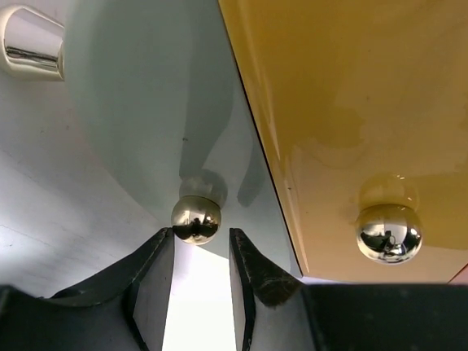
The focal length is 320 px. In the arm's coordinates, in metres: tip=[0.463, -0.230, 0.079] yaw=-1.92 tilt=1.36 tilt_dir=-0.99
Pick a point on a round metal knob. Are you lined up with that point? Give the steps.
Round metal knob: at (389, 228)
Where the gripper would land if it went straight down: (200, 234)
Offset right in the image ≈ -0.012 m (as if seen from straight overhead; perspective puts the point's pixel right of the landing spot)
Offset up in the image ≈ 0.005 m
Image right, in the arm's axes = (cos(yaw), sin(yaw)) = (cos(-1.92), sin(-1.92)) = (-0.342, -0.940)
Image up, in the arm's axes = (-sin(yaw), cos(yaw)) = (0.940, -0.342)
Move = offset right × image right + offset up × image up = -0.012 × (-0.342, -0.940) + 0.005 × (0.940, -0.342) = (0.009, 0.010) m
New position = tip + move = (0.463, -0.230) + (0.009, 0.010) = (0.472, -0.220) m
Distance to move = √(0.009² + 0.010²) = 0.013 m
Lined up (within 0.02 m)? 0.013 < 0.02, so yes
